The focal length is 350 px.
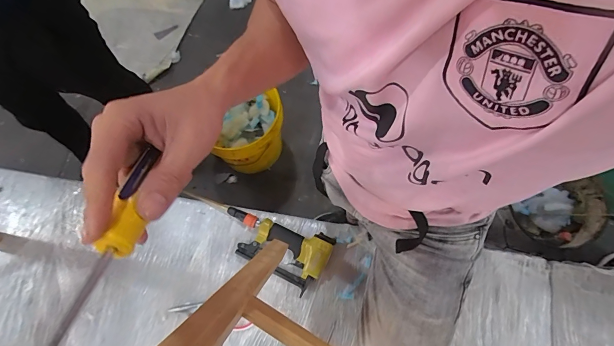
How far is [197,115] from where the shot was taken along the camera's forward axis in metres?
0.263

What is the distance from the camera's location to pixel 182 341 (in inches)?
12.55

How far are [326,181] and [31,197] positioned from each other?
0.740 m

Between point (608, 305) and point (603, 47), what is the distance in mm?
838

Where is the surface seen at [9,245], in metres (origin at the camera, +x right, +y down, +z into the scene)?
(-0.690, 0.168, 0.820)

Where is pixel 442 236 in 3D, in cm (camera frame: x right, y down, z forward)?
(21.3, 10.0, 55.4)

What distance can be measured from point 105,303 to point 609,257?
170.4cm

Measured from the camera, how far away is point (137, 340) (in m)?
0.742

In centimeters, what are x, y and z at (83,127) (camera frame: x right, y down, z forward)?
(-77.0, -15.8, 121.4)

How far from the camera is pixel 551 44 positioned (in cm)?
15.8

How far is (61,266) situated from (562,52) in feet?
3.255

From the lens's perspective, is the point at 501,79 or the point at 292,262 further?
the point at 292,262

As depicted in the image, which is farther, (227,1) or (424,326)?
(227,1)

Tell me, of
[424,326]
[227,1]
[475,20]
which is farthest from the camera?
[227,1]

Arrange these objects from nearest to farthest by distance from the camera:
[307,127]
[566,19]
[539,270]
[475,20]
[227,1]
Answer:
[566,19], [475,20], [539,270], [307,127], [227,1]

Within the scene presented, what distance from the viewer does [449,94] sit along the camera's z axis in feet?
0.713

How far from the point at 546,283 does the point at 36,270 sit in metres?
1.142

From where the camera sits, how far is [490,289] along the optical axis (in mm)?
762

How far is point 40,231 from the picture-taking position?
83.7cm

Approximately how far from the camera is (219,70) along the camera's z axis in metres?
0.314

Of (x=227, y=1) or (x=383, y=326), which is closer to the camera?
(x=383, y=326)

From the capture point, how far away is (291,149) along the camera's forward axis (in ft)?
4.951

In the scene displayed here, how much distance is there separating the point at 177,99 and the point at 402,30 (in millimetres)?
164
